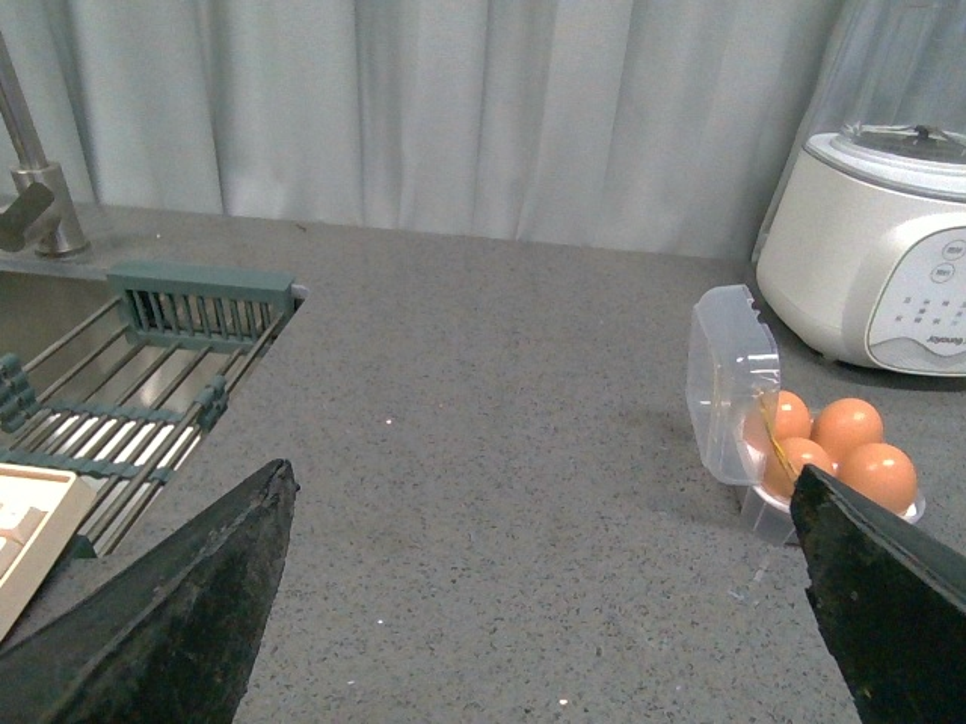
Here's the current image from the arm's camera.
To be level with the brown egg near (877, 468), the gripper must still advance 19.2cm.
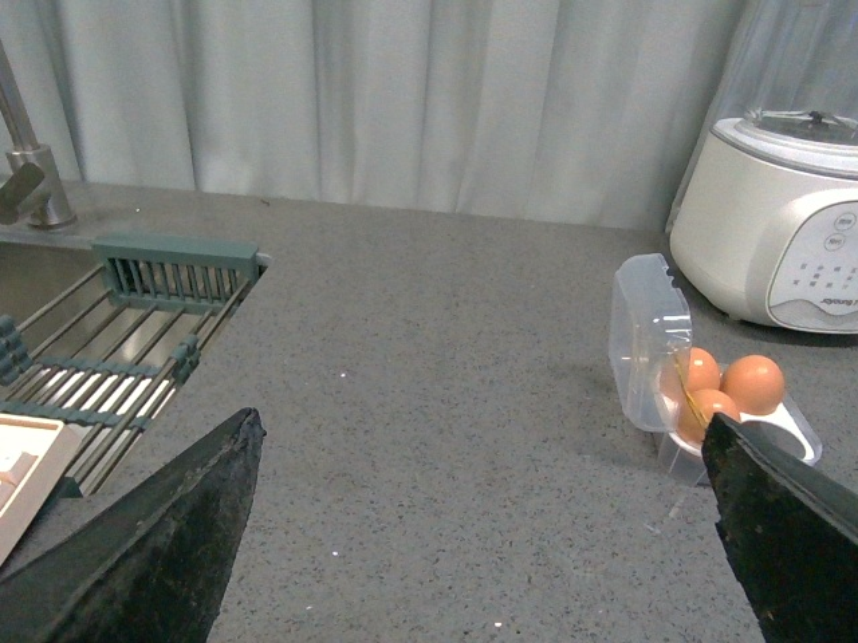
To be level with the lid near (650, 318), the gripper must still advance 19.5cm.
